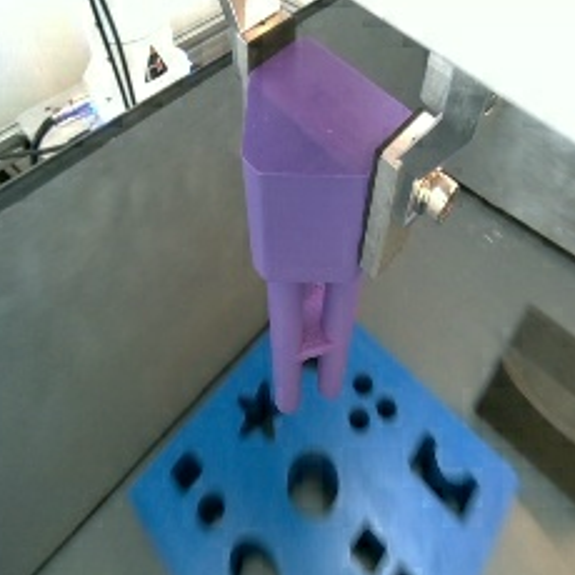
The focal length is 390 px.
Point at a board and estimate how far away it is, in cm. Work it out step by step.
Location: (396, 503)
Edges: (153, 458), (501, 458)
Apparent size = 501 - 153 = 348 px
Physical size ~ 29.1 cm
Distance from the camera = focal length * physical size / apparent size = 390 * 29.1 / 348 = 32.6 cm
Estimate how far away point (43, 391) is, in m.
0.33
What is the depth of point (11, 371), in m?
0.32
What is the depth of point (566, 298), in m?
0.47
